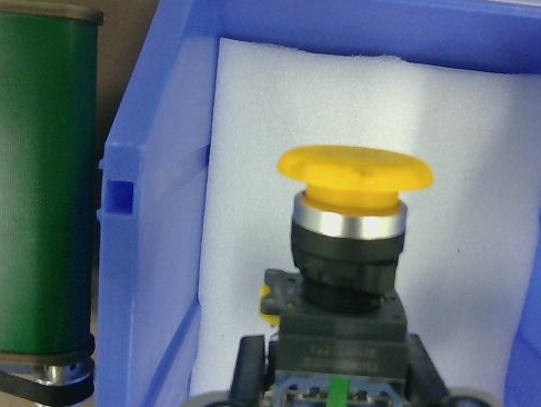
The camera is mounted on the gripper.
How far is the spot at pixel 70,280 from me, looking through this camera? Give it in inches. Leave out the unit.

9.4

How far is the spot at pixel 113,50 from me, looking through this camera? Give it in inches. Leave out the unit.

11.0

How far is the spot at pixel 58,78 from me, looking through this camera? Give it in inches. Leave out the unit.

8.6

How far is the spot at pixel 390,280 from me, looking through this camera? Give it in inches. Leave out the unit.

5.6

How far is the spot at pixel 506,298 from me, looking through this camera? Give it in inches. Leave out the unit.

10.6

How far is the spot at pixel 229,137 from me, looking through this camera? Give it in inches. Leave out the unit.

10.1

